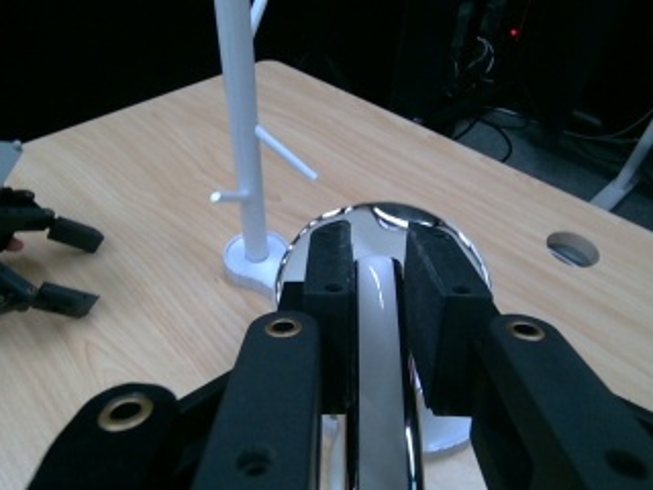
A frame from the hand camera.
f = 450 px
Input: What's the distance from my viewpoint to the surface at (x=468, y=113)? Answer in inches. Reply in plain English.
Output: Seen from the camera, the surface at (x=468, y=113) lies at a depth of 71.2 in.
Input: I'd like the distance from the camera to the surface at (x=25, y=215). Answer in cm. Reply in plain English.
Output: The distance from the camera to the surface at (x=25, y=215) is 35.8 cm.
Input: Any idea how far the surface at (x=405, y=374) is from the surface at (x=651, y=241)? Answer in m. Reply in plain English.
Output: distance from the surface at (x=405, y=374) to the surface at (x=651, y=241) is roughly 0.468 m
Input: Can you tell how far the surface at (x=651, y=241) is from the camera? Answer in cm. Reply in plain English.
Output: In camera coordinates, the surface at (x=651, y=241) has a depth of 43.3 cm.
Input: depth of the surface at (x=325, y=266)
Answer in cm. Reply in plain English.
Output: From where the picture was taken, the surface at (x=325, y=266) is about 8.7 cm away.
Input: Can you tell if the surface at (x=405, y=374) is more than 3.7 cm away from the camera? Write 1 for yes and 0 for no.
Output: 1
